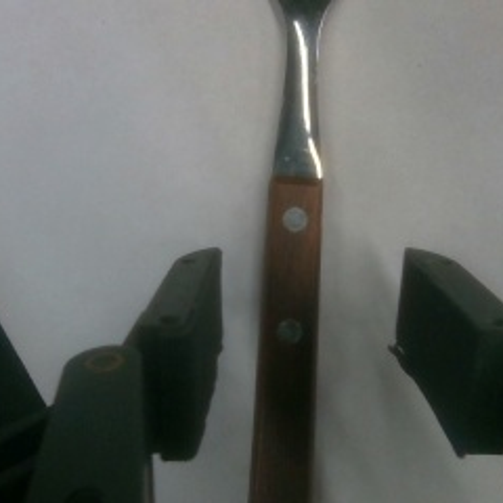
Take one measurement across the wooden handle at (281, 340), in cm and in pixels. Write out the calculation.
Physical size ≈ 1.4 cm
Endpoints: (261, 339), (315, 342)
Size in pixels = √((315 − 261)² + (342 − 339)²) = 54 px
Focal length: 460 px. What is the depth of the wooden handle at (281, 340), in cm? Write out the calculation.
Distance from the camera = focal length × physical size ÷ size in pixels = 460 × 1.4 ÷ 54 = 11.9 cm
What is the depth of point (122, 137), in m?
0.121
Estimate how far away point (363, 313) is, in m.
0.121
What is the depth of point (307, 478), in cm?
9.6
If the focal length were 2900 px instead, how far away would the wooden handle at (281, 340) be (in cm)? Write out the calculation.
Distance from the camera = focal length × physical size ÷ size in pixels = 2900 × 1.4 ÷ 54 = 75.2 cm
